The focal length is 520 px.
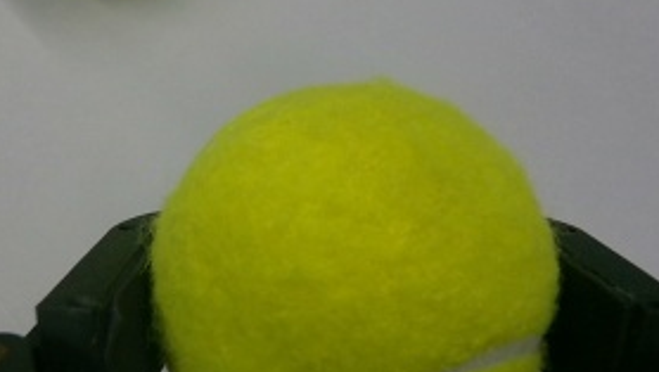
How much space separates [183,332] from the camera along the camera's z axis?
74 millimetres

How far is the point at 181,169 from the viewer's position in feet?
0.579

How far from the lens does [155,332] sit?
0.267ft

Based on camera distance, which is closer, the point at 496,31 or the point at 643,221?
the point at 643,221

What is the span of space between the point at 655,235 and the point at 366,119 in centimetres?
15.0

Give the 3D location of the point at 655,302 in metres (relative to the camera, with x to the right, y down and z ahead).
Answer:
(0.045, 0.016, 0.073)

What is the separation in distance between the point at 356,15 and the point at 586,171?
105 mm

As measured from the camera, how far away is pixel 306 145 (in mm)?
74

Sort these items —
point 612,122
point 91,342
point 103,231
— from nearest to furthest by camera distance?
point 91,342 → point 103,231 → point 612,122

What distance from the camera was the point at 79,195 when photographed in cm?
16.9

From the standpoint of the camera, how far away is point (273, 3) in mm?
212

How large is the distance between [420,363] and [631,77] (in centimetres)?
18.9

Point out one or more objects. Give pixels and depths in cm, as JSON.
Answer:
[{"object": "gripped tennis ball", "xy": [354, 287], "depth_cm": 6.7}]

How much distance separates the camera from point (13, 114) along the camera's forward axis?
180mm

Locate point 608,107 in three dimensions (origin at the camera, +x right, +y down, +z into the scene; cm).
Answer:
(10.5, -2.9, 20.3)

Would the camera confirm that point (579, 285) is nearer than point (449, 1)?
Yes

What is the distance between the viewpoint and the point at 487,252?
0.072 metres

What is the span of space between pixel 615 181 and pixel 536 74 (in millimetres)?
50
